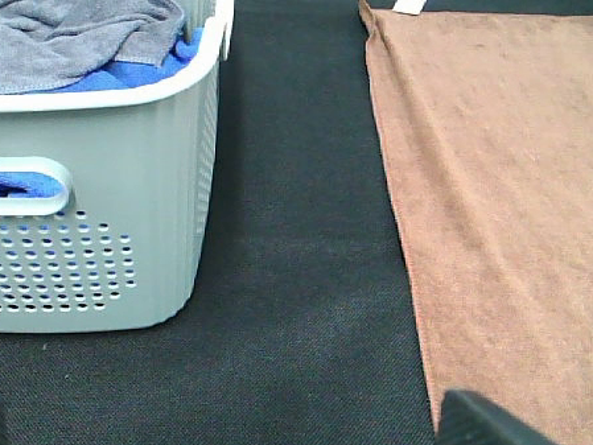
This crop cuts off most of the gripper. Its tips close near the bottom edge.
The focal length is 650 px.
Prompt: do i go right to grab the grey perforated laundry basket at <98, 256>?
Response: no

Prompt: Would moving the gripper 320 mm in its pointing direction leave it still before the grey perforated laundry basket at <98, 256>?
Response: no

